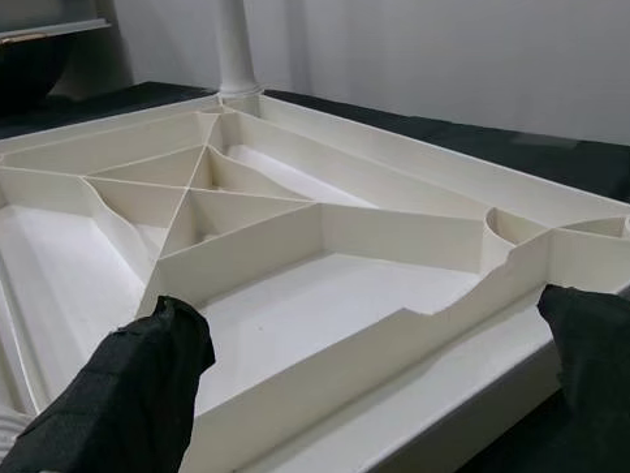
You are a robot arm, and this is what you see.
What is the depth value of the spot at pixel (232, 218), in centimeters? The camera is 33.1 centimeters from the spot at pixel (232, 218).
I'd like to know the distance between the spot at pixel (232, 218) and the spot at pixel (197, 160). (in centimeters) They're about 10.5 centimeters apart.
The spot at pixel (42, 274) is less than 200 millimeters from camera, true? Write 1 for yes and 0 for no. 0
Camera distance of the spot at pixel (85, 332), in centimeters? 26.0 centimeters, roughly.
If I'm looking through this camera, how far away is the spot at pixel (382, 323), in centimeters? Looks like 19.4 centimeters.
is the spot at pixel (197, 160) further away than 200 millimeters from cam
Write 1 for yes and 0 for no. 1
